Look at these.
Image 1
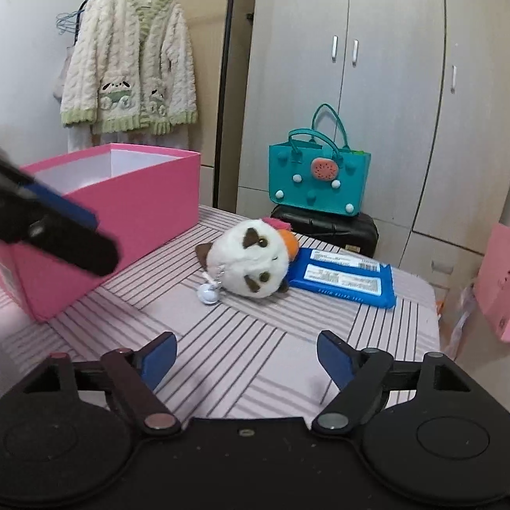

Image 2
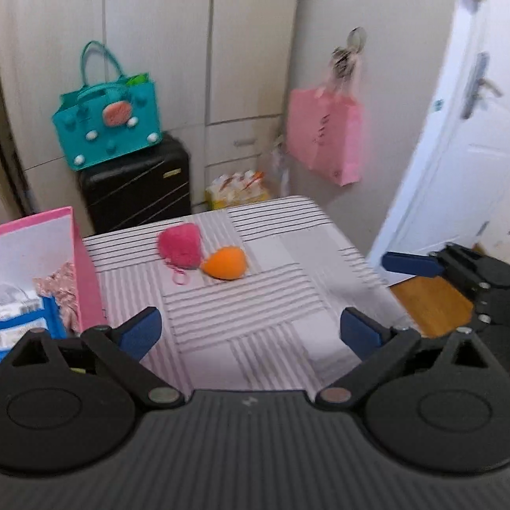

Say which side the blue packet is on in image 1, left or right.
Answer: right
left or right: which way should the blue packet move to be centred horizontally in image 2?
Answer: right
